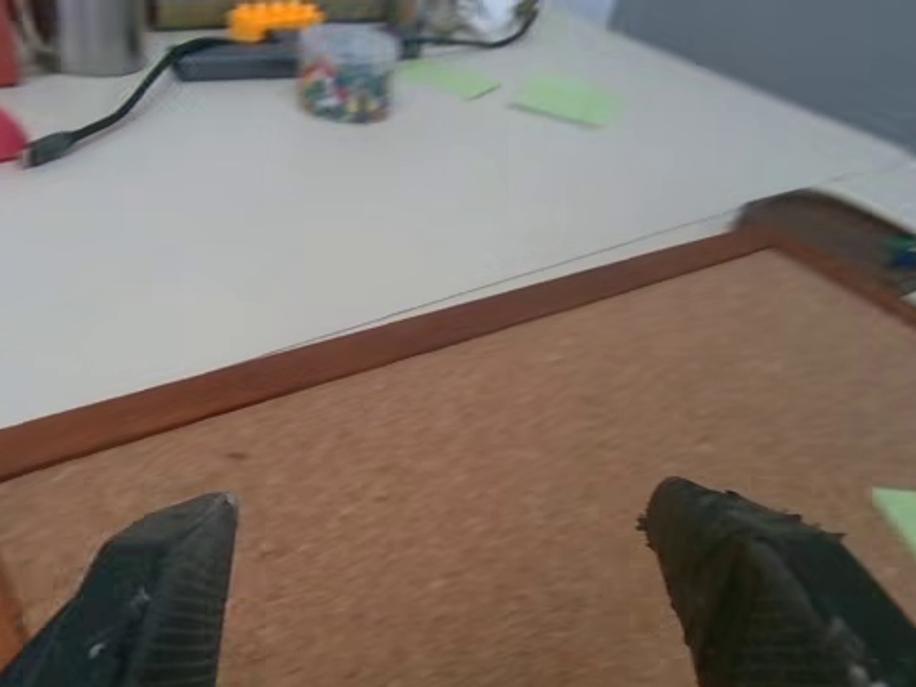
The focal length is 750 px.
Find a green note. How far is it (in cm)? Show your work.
Location: (552, 95)
Opposite edges: (522, 87), (616, 112)
Span in the image = √((616 - 522)² + (112 - 87)²) = 97 px
Actual span ≈ 6.6 cm
Distance = focal length × actual span / span in the image = 750 × 6.6 / 97 = 51.0 cm
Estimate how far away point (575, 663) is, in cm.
17.1
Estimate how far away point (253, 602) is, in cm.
17.2
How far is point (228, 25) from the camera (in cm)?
51.1
